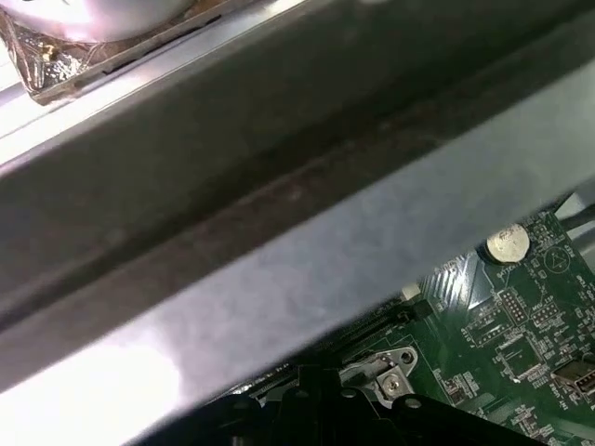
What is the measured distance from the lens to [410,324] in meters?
0.170

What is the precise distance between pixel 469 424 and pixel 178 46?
0.742 ft

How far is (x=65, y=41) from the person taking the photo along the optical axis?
20.2 cm

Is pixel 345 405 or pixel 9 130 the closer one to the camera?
pixel 345 405

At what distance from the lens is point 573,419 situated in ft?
0.542

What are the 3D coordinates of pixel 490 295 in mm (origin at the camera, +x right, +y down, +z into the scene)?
(91, 32, 171)

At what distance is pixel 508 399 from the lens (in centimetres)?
16.6

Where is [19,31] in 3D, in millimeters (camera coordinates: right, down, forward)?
(-154, -109, 203)

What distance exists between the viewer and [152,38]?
0.204 meters

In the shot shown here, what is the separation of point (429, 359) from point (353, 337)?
0.036m

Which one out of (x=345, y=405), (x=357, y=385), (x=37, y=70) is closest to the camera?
(x=345, y=405)

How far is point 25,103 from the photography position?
20.9 cm

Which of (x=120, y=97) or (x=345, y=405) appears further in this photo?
(x=120, y=97)

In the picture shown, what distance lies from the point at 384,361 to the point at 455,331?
3.7 cm

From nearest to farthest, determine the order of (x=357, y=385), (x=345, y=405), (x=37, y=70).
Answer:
(x=345, y=405), (x=357, y=385), (x=37, y=70)

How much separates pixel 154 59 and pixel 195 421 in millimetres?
196

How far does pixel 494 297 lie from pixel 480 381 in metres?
0.039

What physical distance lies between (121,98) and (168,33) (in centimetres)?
4.6

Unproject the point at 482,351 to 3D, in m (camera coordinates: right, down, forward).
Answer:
(0.085, 0.057, 0.169)

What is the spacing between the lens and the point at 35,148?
0.206m

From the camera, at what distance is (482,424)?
92 millimetres

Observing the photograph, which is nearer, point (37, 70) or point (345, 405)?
point (345, 405)

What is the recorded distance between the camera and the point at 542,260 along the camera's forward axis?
0.569 feet
